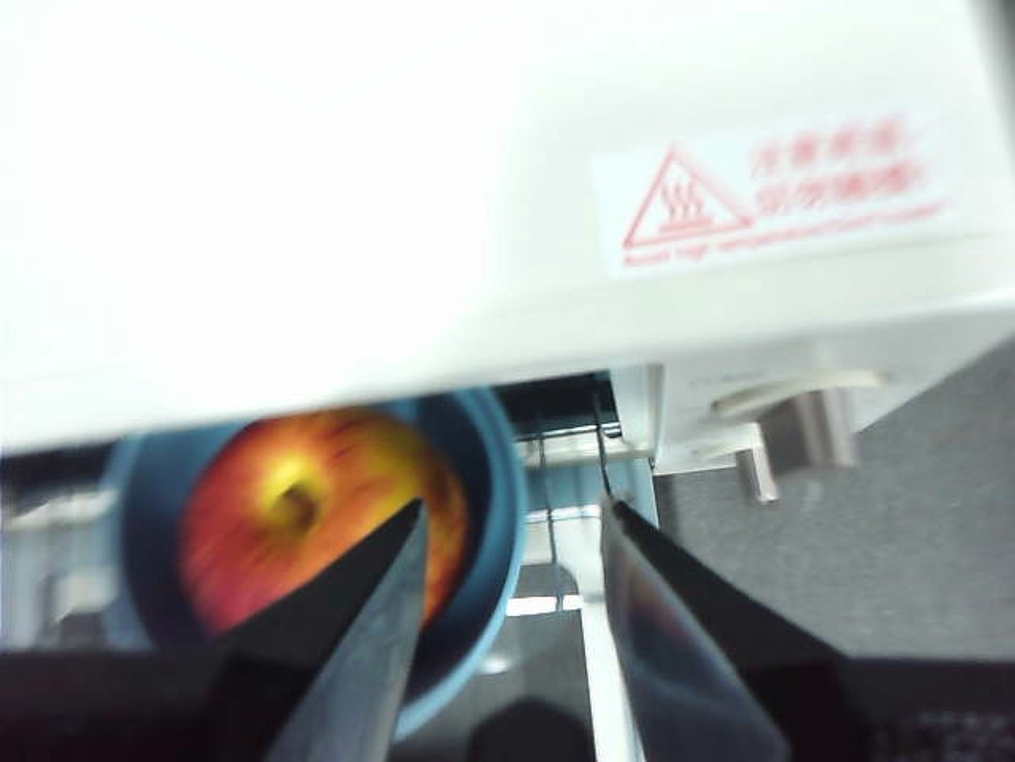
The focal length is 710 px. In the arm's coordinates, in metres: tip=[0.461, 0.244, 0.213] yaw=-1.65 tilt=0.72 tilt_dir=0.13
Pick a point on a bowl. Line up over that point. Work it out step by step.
Bowl: pixel (494, 494)
Where the gripper would land: (585, 572)
Error right in the image: about -0.019 m
Error up in the image: about 0.016 m
Image right, in the arm's axes = (cos(yaw), sin(yaw)) = (cos(-1.65), sin(-1.65)) = (-0.079, -0.997)
Image up, in the arm's axes = (-sin(yaw), cos(yaw)) = (0.997, -0.079)
Move = error right * image right + error up * image up = -0.019 * (-0.079, -0.997) + 0.016 * (0.997, -0.079) = (0.017, 0.018) m
New position = tip + move = (0.461, 0.244) + (0.017, 0.018) = (0.478, 0.262) m
Distance to move = sqrt(0.017^2 + 0.018^2) = 0.025 m
Already lined up (within 0.02 m)? 0.025 >= 0.02, so no
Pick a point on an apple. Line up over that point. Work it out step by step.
Apple: pixel (303, 508)
Where the gripper would land: (585, 572)
Error right in the image: about -0.063 m
Error up in the image: about 0.008 m
Image right, in the arm's axes = (cos(yaw), sin(yaw)) = (cos(-1.65), sin(-1.65)) = (-0.079, -0.997)
Image up, in the arm's axes = (-sin(yaw), cos(yaw)) = (0.997, -0.079)
Move = error right * image right + error up * image up = -0.063 * (-0.079, -0.997) + 0.008 * (0.997, -0.079) = (0.013, 0.062) m
New position = tip + move = (0.461, 0.244) + (0.013, 0.062) = (0.474, 0.306) m
Distance to move = sqrt(0.013^2 + 0.062^2) = 0.063 m
Already lined up (within 0.02 m)? 0.063 >= 0.02, so no
